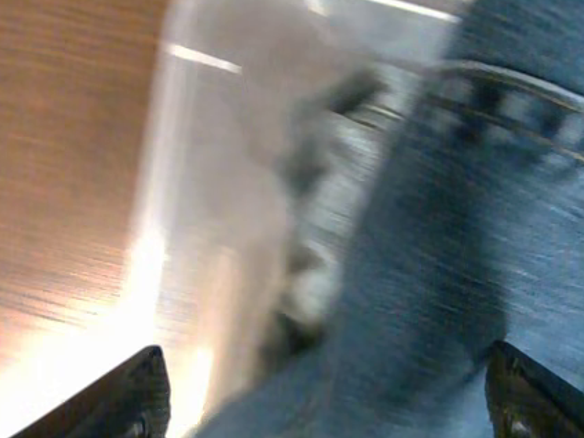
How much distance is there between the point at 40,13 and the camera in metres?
0.273

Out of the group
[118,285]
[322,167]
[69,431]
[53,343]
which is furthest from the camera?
[53,343]

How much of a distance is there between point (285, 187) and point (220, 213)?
0.142 ft

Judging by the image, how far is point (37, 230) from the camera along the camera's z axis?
304 millimetres

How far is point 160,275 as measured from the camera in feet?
0.951

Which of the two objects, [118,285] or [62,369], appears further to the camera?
[62,369]

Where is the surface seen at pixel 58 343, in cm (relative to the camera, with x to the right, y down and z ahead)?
(-15.7, 8.4, 31.9)

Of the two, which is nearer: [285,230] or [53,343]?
[285,230]

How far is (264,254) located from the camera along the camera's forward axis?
0.271 meters

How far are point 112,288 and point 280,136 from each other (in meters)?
0.149

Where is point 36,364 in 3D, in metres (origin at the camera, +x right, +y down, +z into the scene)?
(-0.176, 0.100, 0.327)

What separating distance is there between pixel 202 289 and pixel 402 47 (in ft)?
0.601

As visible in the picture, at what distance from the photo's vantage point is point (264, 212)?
265 mm

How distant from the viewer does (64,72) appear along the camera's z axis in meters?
0.277

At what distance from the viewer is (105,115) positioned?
276mm

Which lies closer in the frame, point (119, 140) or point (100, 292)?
point (119, 140)

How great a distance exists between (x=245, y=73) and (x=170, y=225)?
0.334 feet

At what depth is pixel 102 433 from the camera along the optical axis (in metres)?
0.073

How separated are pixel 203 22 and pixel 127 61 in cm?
5.2

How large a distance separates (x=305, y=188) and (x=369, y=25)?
0.094 metres

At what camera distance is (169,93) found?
264mm

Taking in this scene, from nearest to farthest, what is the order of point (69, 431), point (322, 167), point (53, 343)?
point (69, 431)
point (322, 167)
point (53, 343)

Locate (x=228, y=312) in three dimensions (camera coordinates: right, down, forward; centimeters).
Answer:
(-3.9, 5.8, 28.4)
